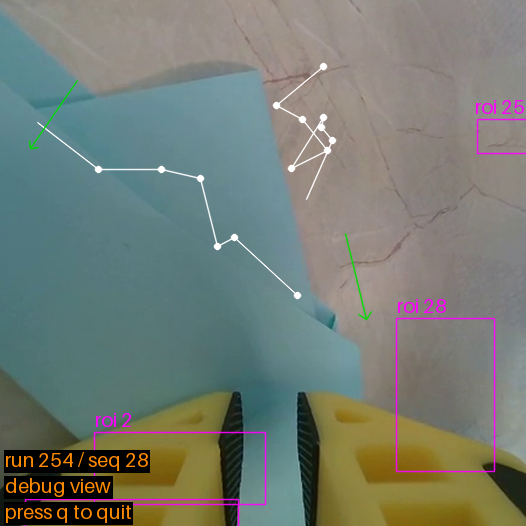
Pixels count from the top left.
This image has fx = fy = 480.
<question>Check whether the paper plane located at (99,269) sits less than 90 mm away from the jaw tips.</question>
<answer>Yes.</answer>
